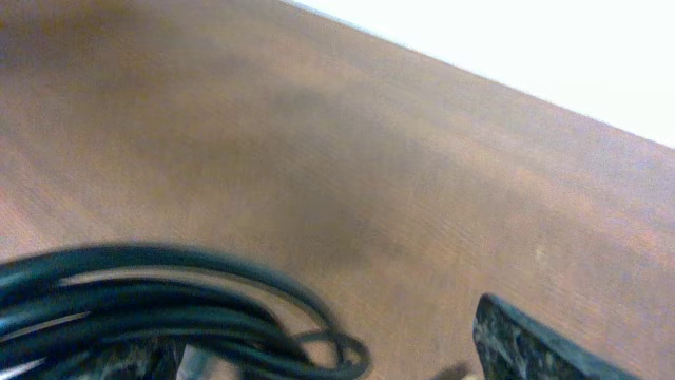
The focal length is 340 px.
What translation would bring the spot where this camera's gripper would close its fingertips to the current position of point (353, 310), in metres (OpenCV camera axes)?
(0.014, 0.053, 0.152)

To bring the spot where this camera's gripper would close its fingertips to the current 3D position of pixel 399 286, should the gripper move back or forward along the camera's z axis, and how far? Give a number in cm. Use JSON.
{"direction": "forward", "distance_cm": 16.0}

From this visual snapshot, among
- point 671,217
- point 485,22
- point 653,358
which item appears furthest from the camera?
point 485,22

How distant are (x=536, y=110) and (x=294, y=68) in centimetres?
26.9

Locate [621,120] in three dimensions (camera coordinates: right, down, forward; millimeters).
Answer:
(290, -68, 343)

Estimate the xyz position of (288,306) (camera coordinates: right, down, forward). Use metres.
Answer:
(-0.034, 0.086, 0.249)

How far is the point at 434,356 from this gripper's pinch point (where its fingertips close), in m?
0.17

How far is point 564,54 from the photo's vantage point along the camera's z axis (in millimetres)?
350

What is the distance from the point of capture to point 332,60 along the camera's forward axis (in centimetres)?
40.9

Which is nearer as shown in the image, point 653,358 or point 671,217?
point 653,358

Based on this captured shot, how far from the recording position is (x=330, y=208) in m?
0.29

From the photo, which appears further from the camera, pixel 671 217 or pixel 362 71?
pixel 362 71

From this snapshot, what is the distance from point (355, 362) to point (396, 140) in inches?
7.88

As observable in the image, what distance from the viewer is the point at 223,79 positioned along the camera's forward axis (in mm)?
395

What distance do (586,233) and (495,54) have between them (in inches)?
8.93

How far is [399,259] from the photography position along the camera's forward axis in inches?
10.53

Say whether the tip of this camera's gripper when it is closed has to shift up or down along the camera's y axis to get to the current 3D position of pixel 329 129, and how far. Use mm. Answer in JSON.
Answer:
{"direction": "up", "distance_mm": 95}

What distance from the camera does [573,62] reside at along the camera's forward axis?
1.152ft

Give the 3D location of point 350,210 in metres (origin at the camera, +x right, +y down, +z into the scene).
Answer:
(0.014, 0.019, 0.293)

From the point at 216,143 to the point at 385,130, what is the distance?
6.65 inches

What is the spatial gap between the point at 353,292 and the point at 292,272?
4.9 cm

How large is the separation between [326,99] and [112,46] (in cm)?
29.9

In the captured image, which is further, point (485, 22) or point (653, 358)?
point (485, 22)

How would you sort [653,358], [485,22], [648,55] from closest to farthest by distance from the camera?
[653,358]
[648,55]
[485,22]

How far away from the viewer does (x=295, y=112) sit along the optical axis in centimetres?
36.2

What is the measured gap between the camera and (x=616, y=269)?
258 mm

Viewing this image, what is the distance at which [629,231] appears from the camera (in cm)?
27.5
